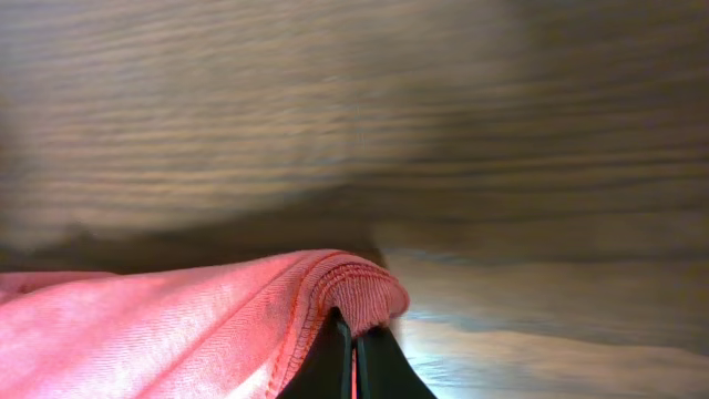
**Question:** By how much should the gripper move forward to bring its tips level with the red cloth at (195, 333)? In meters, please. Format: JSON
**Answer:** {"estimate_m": 0.041}

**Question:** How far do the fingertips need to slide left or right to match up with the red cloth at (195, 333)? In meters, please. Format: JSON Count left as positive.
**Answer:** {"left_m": 0.066}

